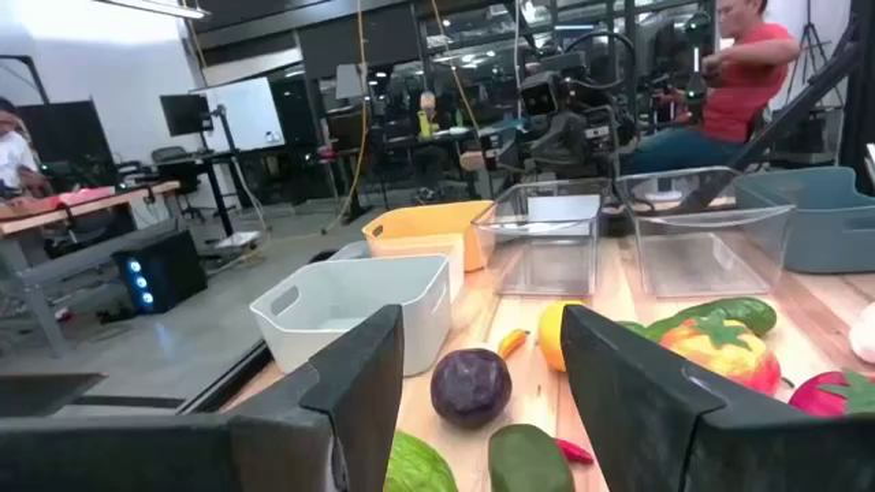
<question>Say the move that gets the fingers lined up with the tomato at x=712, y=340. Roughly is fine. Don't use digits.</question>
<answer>Right: eighteen centimetres, down: eleven centimetres.</answer>
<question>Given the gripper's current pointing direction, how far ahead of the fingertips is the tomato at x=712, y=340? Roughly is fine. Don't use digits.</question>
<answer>Eighteen centimetres.</answer>
